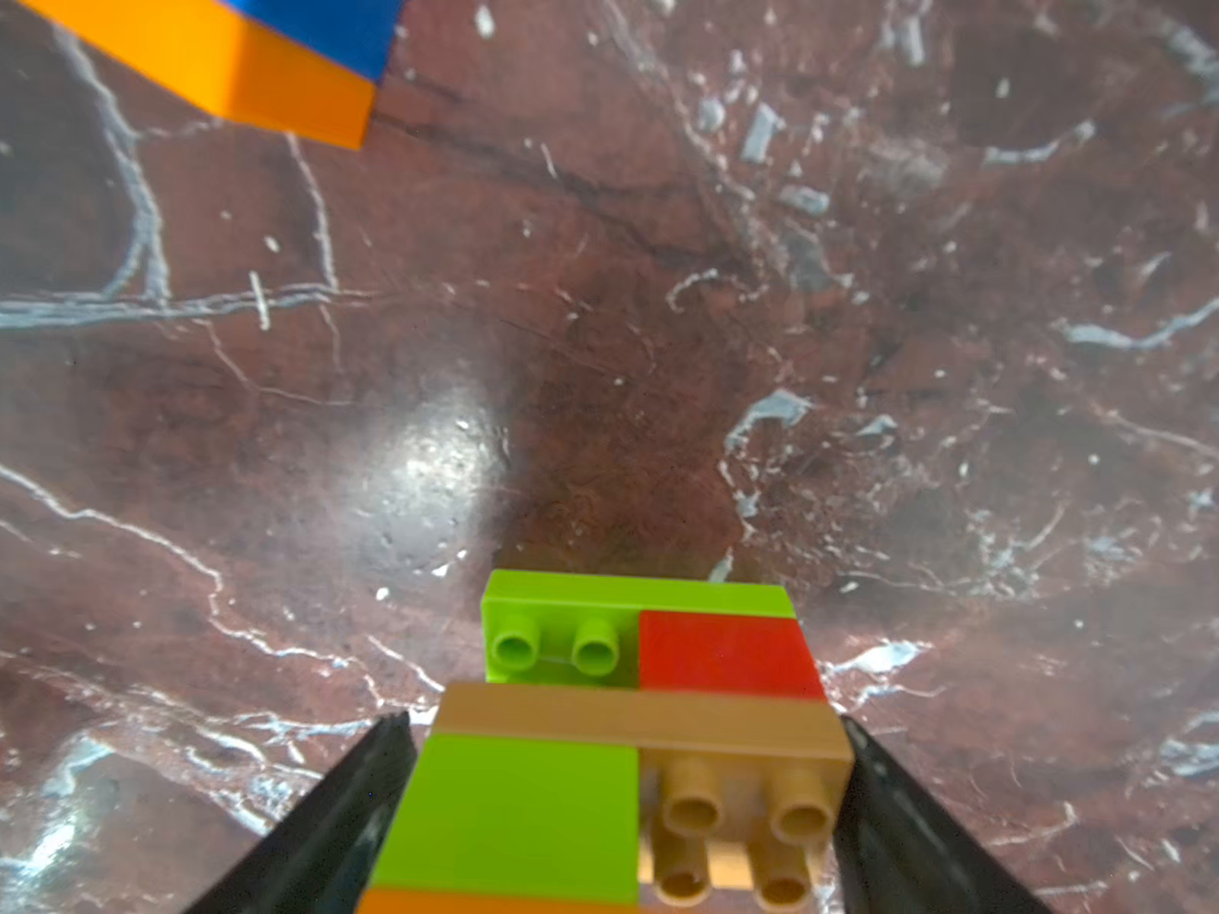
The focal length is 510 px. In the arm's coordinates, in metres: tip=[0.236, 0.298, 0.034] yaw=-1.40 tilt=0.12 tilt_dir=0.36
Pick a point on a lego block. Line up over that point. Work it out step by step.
Lego block: at (515, 820)
Where the gripper would land: (616, 694)
Gap right in the image ≈ -0.012 m
Gap up in the image ≈ 0.015 m (measured parallel to the ground, though from here the point appears below the landing spot)
Image right, in the arm's axes = (cos(yaw), sin(yaw)) = (cos(-1.40), sin(-1.40)) = (0.170, -0.985)
Image up, in the arm's axes = (-sin(yaw), cos(yaw)) = (0.985, 0.170)
Move = gap right * image right + gap up * image up = -0.012 * (0.170, -0.985) + 0.015 * (0.985, 0.170) = (0.013, 0.014) m
Target = tip + move = (0.236, 0.298) + (0.013, 0.014) = (0.249, 0.312) m
Distance to move = sqrt(0.013^2 + 0.014^2) = 0.019 m
Lined up to begin with (within 0.02 m)? 0.019 < 0.02, so yes
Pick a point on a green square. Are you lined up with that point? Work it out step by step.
Green square: at (561, 623)
Where the gripper would land: (616, 694)
Gap right in the image ≈ -0.011 m
Gap up in the image ≈ 0.014 m
Image right, in the arm's axes = (cos(yaw), sin(yaw)) = (cos(-1.40), sin(-1.40)) = (0.170, -0.985)
Image up, in the arm's axes = (-sin(yaw), cos(yaw)) = (0.985, 0.170)
Move = gap right * image right + gap up * image up = -0.011 * (0.170, -0.985) + 0.014 * (0.985, 0.170) = (0.012, 0.013) m
Target = tip + move = (0.236, 0.298) + (0.012, 0.013) = (0.248, 0.311) m
Distance to move = sqrt(0.012^2 + 0.013^2) = 0.018 m
Lined up (within 0.02 m)? 0.018 < 0.02, so yes
